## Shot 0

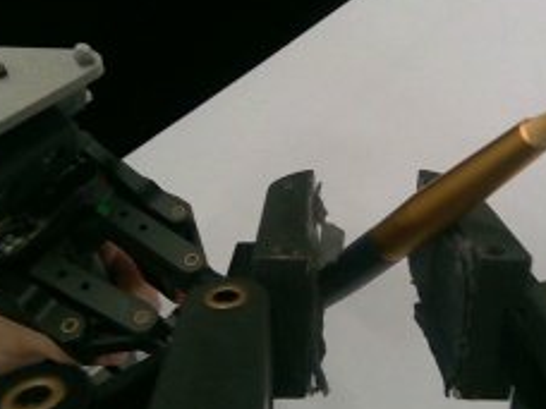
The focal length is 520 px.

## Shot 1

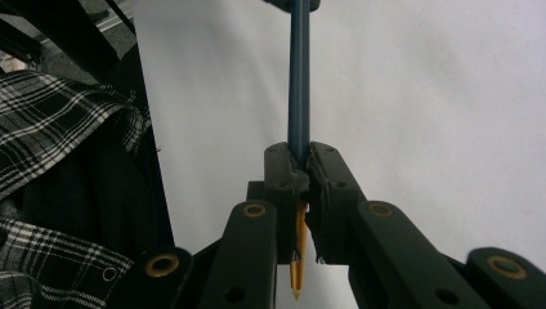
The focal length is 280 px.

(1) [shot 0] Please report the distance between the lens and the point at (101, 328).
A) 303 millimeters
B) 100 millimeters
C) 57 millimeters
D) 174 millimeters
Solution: D)
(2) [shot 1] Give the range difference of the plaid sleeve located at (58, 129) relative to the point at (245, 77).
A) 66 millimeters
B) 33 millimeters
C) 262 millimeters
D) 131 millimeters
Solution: B)
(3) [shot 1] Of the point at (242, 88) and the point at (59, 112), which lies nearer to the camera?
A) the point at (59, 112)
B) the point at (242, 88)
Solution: B)
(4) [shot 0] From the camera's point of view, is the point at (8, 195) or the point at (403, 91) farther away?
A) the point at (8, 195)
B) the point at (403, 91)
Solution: B)
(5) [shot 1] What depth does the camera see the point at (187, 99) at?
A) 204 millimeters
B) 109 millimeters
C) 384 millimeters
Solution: A)
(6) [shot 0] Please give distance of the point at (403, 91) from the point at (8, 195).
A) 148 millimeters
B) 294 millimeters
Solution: B)
